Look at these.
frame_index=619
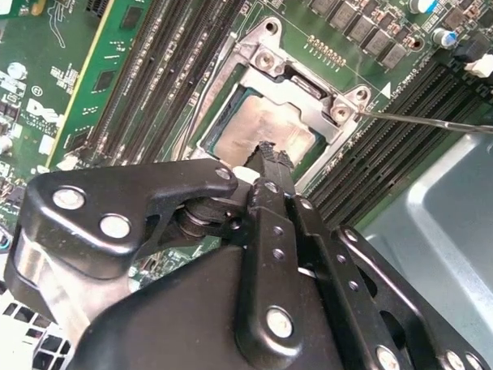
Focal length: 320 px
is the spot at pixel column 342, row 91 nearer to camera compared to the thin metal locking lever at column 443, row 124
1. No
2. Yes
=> 1
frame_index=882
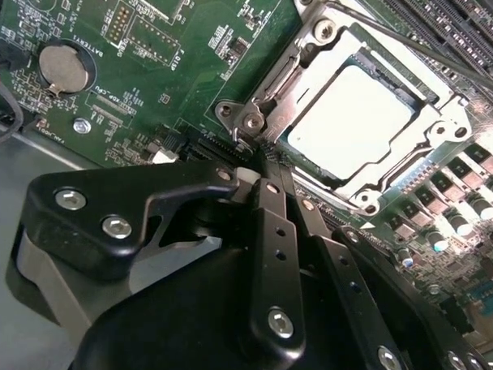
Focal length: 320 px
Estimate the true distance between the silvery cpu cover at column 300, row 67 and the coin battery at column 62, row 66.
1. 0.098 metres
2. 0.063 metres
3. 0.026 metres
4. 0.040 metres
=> 1
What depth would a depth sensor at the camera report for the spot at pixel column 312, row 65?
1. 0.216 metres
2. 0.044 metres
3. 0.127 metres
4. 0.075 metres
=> 3
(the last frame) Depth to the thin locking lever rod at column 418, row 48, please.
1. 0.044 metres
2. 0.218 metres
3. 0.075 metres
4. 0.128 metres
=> 4
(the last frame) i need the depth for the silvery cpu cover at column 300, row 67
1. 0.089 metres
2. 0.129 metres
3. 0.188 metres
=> 2
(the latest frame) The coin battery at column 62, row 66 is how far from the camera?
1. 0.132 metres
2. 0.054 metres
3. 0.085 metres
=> 1
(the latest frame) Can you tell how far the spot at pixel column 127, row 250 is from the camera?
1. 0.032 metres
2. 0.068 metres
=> 2
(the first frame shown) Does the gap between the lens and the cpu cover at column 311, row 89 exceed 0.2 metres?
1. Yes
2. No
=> 2
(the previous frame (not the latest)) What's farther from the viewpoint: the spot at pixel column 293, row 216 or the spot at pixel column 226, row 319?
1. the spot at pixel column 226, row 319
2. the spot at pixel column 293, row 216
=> 2
